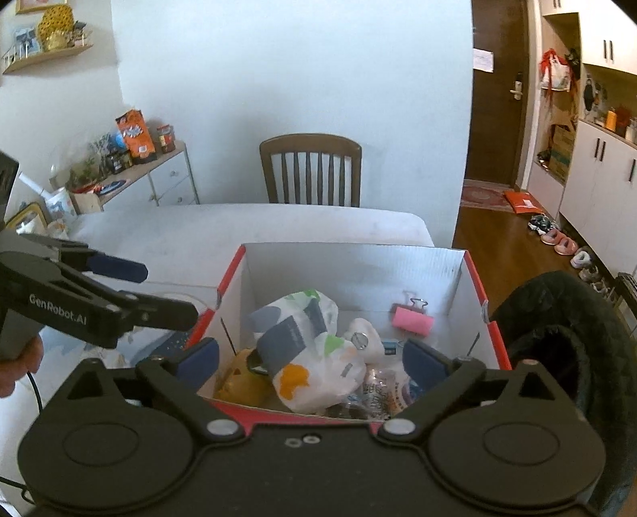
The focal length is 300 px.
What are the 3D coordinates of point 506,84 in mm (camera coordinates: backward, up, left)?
(-2018, 1638, -1744)

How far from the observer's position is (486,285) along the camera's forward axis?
5.034ft

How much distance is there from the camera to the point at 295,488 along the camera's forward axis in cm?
3.9

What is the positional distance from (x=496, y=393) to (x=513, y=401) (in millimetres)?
17

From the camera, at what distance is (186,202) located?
138.7cm

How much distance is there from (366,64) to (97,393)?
125.9 cm

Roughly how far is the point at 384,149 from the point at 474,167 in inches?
75.12

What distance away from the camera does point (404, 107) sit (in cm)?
107.5

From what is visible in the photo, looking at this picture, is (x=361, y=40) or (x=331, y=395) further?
(x=361, y=40)

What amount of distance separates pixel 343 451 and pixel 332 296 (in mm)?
355

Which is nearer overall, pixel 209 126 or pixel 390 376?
pixel 390 376

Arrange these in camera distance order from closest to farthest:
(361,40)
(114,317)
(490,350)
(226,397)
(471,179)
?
(114,317), (490,350), (226,397), (361,40), (471,179)

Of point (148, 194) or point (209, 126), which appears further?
point (209, 126)

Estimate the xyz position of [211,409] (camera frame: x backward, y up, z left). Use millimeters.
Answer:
(-60, -35, 25)

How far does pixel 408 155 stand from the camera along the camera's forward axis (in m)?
1.198

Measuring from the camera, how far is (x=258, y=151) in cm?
129.4

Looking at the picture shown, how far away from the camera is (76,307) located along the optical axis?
0.107m

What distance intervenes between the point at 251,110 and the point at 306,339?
1.208 m

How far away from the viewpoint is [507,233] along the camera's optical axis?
1968mm

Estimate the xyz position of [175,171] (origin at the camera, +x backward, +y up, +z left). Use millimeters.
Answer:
(-1259, 417, 670)

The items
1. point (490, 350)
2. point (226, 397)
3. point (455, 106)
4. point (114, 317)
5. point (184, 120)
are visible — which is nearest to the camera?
point (114, 317)

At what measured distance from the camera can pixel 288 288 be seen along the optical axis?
1.326ft

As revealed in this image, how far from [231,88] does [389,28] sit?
711mm
